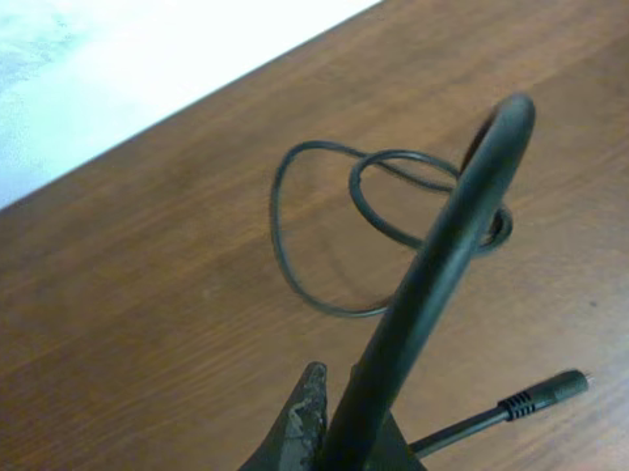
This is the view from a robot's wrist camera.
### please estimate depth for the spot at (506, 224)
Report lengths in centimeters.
35 centimeters.

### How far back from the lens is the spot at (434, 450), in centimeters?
33 centimeters.

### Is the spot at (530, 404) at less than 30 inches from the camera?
Yes.

